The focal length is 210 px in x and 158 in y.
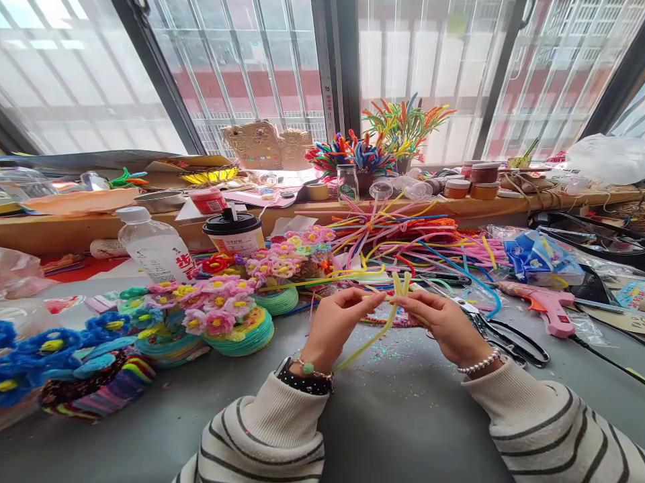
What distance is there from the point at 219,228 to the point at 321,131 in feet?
2.996

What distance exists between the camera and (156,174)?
3.243 feet

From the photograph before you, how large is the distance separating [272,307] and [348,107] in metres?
1.058

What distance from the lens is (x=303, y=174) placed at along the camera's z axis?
35.13 inches

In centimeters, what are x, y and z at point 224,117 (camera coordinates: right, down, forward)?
(-42.2, -73.3, 102.8)

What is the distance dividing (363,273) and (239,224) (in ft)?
0.812

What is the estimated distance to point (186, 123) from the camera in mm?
1022

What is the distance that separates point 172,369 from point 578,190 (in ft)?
3.397

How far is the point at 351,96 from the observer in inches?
33.37

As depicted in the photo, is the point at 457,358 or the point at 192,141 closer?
the point at 457,358

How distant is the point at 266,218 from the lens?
577mm

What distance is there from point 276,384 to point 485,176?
26.25 inches

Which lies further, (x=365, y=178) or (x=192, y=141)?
(x=192, y=141)

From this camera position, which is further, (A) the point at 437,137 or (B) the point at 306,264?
(A) the point at 437,137

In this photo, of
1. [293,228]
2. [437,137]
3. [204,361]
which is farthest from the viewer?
[437,137]

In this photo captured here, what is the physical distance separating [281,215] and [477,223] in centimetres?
64.9

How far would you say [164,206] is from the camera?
61.7cm

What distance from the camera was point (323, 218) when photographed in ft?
1.698

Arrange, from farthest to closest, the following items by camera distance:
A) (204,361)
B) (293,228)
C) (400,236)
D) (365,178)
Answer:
(365,178) > (293,228) > (400,236) > (204,361)

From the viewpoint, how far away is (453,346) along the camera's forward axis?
7.79 inches

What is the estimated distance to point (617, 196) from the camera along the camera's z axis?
0.458 meters

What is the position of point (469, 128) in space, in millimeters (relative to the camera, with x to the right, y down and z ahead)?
(715, -737, 910)

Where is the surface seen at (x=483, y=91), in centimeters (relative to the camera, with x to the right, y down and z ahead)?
(71.3, -89.7, 81.4)
